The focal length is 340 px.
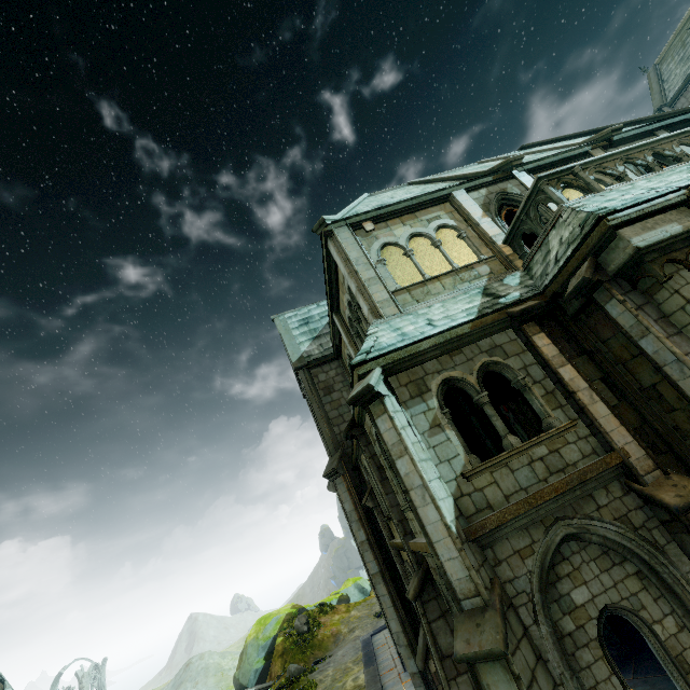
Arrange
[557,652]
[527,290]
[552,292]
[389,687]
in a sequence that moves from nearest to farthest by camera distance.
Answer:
[557,652] < [552,292] < [527,290] < [389,687]

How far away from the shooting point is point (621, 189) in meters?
8.04

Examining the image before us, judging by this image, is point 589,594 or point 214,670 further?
point 214,670

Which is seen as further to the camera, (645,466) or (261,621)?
(261,621)

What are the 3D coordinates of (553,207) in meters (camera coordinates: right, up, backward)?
(6.91, 4.55, -11.43)

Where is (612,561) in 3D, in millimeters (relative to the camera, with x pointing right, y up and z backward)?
(4690, -3784, -6039)

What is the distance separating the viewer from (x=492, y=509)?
6191 mm

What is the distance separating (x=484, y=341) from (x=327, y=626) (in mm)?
29451

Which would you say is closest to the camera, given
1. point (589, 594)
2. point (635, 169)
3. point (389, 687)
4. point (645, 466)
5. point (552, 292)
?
point (589, 594)

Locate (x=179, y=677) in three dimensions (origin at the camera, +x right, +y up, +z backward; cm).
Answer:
(-2794, -5616, -5825)

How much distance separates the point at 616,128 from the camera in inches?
499

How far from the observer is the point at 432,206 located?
1180 centimetres

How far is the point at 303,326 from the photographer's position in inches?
840

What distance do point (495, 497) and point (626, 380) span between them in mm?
3826

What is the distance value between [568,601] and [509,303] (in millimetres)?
5689

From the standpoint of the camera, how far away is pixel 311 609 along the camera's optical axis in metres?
30.3

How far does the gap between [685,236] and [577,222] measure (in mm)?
1722

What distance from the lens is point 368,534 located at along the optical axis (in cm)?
1440

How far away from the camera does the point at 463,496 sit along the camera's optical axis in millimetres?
6309

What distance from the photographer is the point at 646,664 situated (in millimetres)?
8922

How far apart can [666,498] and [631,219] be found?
4882mm

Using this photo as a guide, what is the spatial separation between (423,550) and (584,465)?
3576 millimetres

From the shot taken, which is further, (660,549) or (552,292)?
(552,292)
